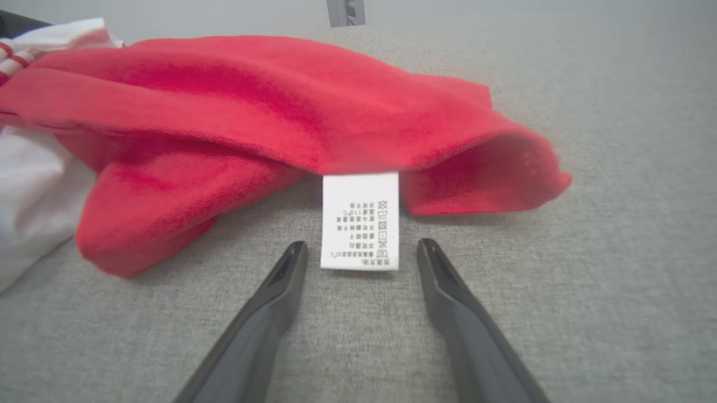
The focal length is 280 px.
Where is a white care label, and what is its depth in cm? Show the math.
Pixel: (361, 218)
Edge pixels: (359, 175), (359, 270)
Span in the image = 270 - 175 = 95 px
Physical span ≈ 3.1 cm
Depth = focal length · physical span / span in the image = 280 · 3.1 / 95 = 9.1 cm
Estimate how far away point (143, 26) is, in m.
0.536
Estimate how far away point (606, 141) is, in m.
0.120
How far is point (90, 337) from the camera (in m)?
0.090
